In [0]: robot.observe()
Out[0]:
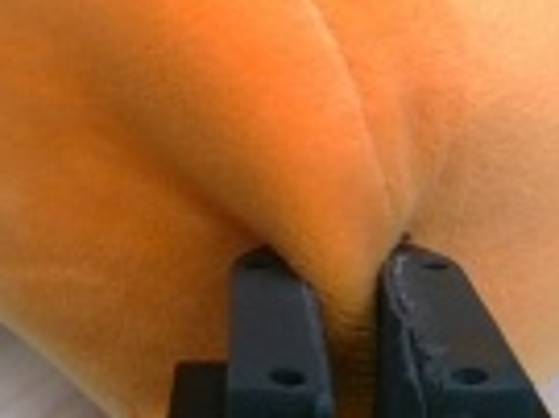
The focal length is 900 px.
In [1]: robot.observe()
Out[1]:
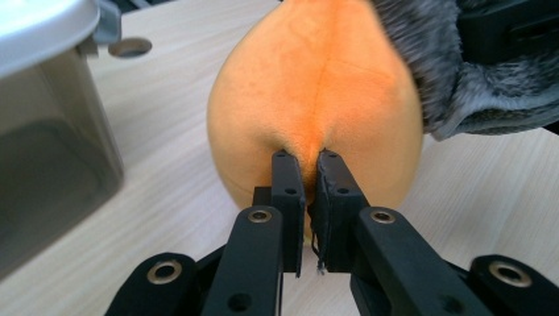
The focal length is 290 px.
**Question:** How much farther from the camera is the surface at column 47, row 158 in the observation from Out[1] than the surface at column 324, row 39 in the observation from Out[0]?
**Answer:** 70 mm

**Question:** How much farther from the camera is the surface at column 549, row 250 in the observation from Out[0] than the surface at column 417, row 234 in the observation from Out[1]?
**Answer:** 38 mm

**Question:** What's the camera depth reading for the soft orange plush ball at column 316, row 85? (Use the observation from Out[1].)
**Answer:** Around 106 mm

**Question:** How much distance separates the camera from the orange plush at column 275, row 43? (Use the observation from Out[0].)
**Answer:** Around 80 mm

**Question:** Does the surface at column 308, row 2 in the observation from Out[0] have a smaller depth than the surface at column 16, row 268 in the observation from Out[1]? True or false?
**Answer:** True

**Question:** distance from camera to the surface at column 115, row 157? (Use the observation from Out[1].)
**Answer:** Around 198 mm

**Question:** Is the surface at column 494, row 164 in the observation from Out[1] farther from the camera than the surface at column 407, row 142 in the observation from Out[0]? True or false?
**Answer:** True

